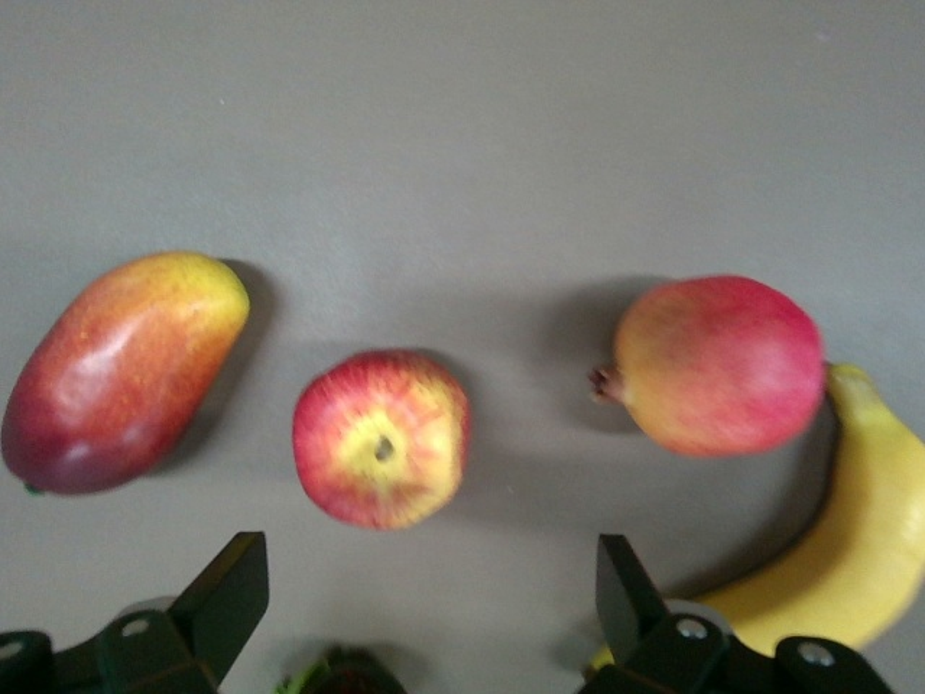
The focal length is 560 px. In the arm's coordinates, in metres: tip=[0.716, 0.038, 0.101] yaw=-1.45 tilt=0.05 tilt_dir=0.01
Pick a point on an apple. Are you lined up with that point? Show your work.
Apple: at (380, 422)
Spot straight below the gripper: (439, 509)
Gap right in the picture ≈ -0.021 m
Gap up in the picture ≈ 0.035 m
Picture right, in the arm's axes = (cos(yaw), sin(yaw)) = (cos(-1.45), sin(-1.45)) = (0.121, -0.993)
Picture up, in the arm's axes = (-sin(yaw), cos(yaw)) = (0.993, 0.121)
Move = gap right × picture right + gap up × picture up = -0.021 × (0.121, -0.993) + 0.035 × (0.993, 0.121) = (0.032, 0.025) m
Goal = tip + move = (0.716, 0.038) + (0.032, 0.025) = (0.748, 0.063) m
Length of the move = √(0.032² + 0.025²) = 0.041 m
Lined up (within 0.02 m)? 0.041 ≥ 0.02, so no
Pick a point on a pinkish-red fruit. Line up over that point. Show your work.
Pinkish-red fruit: at (717, 372)
Spot straight below the gripper: (439, 509)
Gap right in the picture ≈ 0.100 m
Gap up in the picture ≈ 0.052 m
Picture right, in the arm's axes = (cos(yaw), sin(yaw)) = (cos(-1.45), sin(-1.45)) = (0.121, -0.993)
Picture up, in the arm's axes = (-sin(yaw), cos(yaw)) = (0.993, 0.121)
Move = gap right × picture right + gap up × picture up = 0.100 × (0.121, -0.993) + 0.052 × (0.993, 0.121) = (0.064, -0.093) m
Goal = tip + move = (0.716, 0.038) + (0.064, -0.093) = (0.780, -0.055) m
Length of the move = √(0.064² + (-0.093)²) = 0.113 m
Lined up already (within 0.02 m)? 0.113 ≥ 0.02, so no
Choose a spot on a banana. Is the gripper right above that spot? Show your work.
Banana: at (849, 577)
Spot straight below the gripper: (439, 509)
Gap right in the picture ≈ 0.176 m
Gap up in the picture ≈ -0.042 m
Picture right, in the arm's axes = (cos(yaw), sin(yaw)) = (cos(-1.45), sin(-1.45)) = (0.121, -0.993)
Picture up, in the arm's axes = (-sin(yaw), cos(yaw)) = (0.993, 0.121)
Move = gap right × picture right + gap up × picture up = 0.176 × (0.121, -0.993) + (-0.042) × (0.993, 0.121) = (-0.020, -0.180) m
Goal = tip + move = (0.716, 0.038) + (-0.020, -0.180) = (0.696, -0.142) m
Length of the move = √((-0.020)² + (-0.180)²) = 0.181 m
Lined up (within 0.02 m)? 0.181 ≥ 0.02, so no
